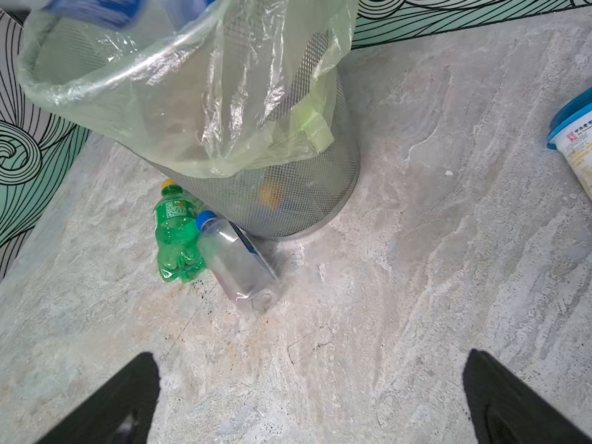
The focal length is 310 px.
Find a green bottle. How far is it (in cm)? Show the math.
Position in the image: (179, 260)
Opposite edges: (155, 233), (196, 228)
Apparent size = sqrt((196 - 155)^2 + (233 - 228)^2) = 41 px
Physical size: about 5.5 cm
Depth = focal length * physical size / apparent size = 310 * 5.5 / 41 = 41.6 cm
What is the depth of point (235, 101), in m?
0.20
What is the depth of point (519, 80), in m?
0.41
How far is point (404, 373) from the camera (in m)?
0.30
